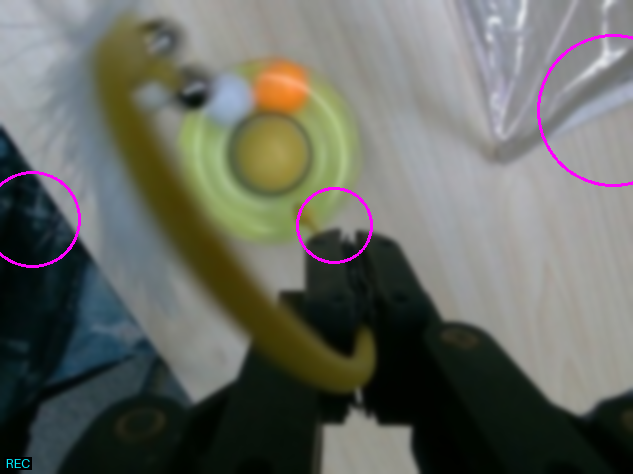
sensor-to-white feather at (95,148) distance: 239 mm
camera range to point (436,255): 295 mm
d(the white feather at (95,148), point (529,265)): 284 mm
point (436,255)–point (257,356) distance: 241 mm
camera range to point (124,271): 260 mm
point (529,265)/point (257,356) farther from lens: point (529,265)
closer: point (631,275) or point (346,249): point (346,249)
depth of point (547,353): 335 mm
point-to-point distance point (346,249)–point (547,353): 288 mm
